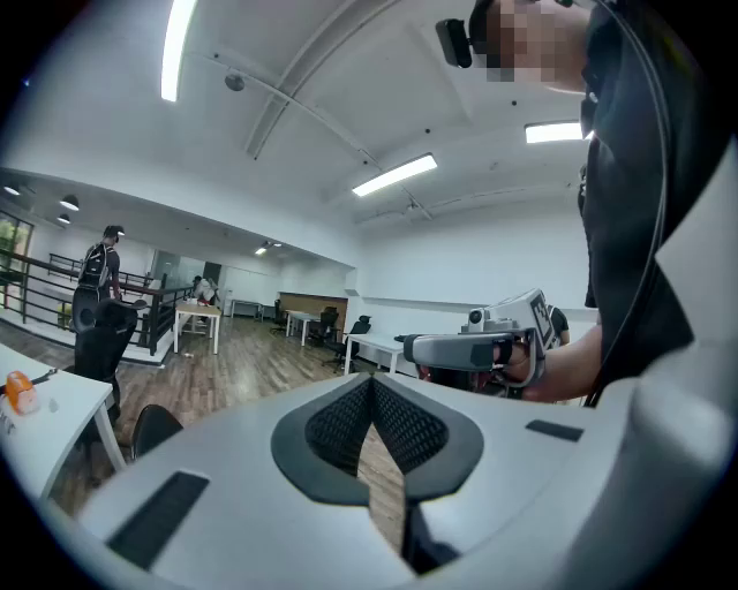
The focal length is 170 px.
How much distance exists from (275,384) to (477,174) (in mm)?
4240

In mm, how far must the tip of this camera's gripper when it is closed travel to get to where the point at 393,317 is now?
3479

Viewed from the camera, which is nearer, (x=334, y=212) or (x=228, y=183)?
(x=228, y=183)

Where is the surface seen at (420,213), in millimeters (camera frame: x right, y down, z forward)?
(960, -1512, 3144)

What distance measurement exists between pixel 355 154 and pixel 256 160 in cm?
171.8

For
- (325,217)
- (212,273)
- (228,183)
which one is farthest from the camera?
(212,273)

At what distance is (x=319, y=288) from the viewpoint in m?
5.265

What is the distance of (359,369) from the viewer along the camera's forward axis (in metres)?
3.281

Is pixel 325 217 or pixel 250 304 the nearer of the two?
pixel 325 217

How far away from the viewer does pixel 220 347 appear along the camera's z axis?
2738 millimetres

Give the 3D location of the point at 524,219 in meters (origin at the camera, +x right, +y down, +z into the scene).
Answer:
(2.451, -1.152, 2.125)

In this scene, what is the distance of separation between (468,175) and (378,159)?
4.545 feet

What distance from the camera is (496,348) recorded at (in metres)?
0.133

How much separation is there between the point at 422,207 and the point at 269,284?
567.5 cm

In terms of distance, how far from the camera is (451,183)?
2407 millimetres

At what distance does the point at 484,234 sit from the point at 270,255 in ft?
20.844

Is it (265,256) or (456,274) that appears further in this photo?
(265,256)

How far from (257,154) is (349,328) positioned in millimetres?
4016

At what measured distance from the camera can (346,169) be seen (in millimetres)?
2566

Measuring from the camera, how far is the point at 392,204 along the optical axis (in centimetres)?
319.9

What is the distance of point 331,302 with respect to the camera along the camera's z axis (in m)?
4.911

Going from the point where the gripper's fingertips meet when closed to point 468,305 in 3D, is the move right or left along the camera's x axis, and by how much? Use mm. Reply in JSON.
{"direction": "right", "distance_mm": 1619}

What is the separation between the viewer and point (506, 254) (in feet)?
7.521

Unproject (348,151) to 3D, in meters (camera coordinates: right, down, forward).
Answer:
(-0.328, -2.086, 2.164)

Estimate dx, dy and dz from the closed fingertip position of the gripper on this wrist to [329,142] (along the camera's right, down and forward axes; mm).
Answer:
(-607, -2200, 1895)

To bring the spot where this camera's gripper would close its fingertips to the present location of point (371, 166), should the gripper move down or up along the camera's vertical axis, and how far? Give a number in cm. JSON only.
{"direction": "up", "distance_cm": 204.1}

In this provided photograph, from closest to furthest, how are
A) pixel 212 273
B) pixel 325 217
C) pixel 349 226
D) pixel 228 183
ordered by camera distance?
pixel 228 183 < pixel 325 217 < pixel 349 226 < pixel 212 273
